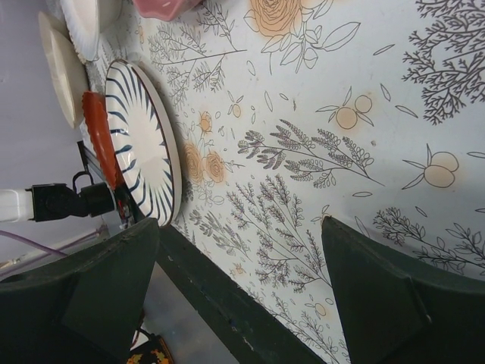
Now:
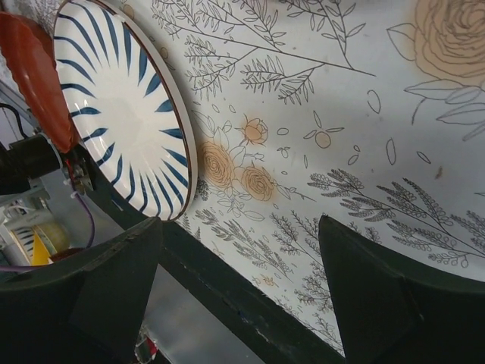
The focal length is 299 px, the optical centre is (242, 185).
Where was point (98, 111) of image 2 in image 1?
[131, 146]
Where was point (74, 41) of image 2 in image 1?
[117, 96]
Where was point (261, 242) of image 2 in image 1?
[227, 225]
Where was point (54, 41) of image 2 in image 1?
[106, 98]
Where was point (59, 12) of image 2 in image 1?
[107, 77]
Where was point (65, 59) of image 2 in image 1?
[113, 111]
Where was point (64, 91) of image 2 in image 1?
[111, 135]
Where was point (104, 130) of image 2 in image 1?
[135, 160]
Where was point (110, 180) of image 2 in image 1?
[137, 203]
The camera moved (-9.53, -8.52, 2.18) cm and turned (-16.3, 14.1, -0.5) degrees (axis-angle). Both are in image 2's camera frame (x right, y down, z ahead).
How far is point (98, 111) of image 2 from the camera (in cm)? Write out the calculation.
Same point in image 1: (131, 146)
Lens distortion: small
Corrected for the turn = (131, 146) rotated by (16.3, -14.1, 0.5) degrees = (21, 38)
Shift in x = 21 − 98 = -77 px
Pixels from centre = 21 − 242 = -221 px
Depth = (focal length × move right − pixels from centre × move ahead) ÷ shift = (299 × (-9.53) − (-221) × 2.18) ÷ (-77) = (-2849.47 − (-481.78)) ÷ (-77) = -2367.69 ÷ (-77) = 30.7 cm
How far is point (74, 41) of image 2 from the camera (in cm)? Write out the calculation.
Same point in image 1: (117, 96)
Lens distortion: small
Corrected for the turn = (117, 96) rotated by (16.3, -14.1, 0.5) degrees = (-11, -37)
Shift in x = -11 − 74 = -85 px
Pixels from centre = -11 − 242 = -253 px
Depth = (focal length × move right − pixels from centre × move ahead) ÷ shift = (299 × (-9.53) − (-253) × 2.18) ÷ (-85) = (-2849.47 − (-551.54)) ÷ (-85) = -2297.93 ÷ (-85) = 27.0 cm
